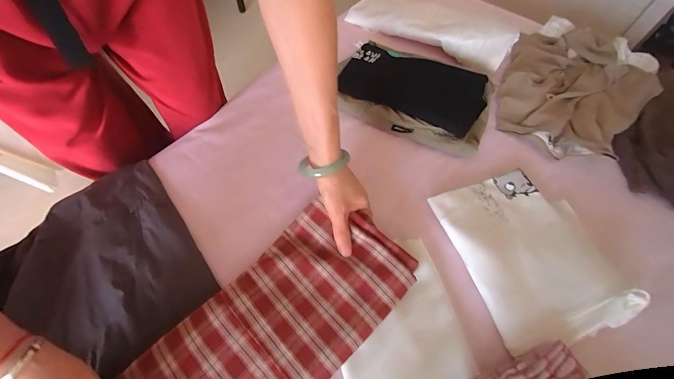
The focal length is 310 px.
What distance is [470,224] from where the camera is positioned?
44.2cm

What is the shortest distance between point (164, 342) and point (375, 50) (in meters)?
0.566

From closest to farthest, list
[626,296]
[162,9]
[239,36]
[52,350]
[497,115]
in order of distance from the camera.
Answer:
1. [52,350]
2. [626,296]
3. [162,9]
4. [497,115]
5. [239,36]

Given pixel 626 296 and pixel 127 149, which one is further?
pixel 127 149

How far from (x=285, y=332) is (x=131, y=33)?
1.454 feet

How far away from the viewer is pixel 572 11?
3.246 ft

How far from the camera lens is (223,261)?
0.429m

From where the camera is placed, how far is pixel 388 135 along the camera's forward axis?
1.747ft

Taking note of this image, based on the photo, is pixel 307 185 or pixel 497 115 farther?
pixel 497 115

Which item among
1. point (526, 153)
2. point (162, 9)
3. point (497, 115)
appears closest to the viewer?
point (162, 9)

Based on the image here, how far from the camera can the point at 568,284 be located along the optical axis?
0.391m

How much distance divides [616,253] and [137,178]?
2.338 ft

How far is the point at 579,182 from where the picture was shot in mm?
486

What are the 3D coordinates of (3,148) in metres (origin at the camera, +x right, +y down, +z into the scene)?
(-0.798, -0.097, 0.743)

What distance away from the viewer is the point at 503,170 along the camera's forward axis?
49.8 cm

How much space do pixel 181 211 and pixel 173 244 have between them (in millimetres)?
57

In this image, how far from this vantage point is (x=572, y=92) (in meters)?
0.564

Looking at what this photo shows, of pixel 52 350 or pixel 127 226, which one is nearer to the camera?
pixel 52 350

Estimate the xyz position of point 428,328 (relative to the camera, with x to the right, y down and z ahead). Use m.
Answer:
(0.111, 0.170, 0.378)

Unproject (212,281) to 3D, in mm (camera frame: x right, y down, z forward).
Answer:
(-164, 121, 409)

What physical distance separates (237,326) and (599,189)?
562 mm

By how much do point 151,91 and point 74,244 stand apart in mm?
257

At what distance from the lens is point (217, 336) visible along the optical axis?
0.344 m
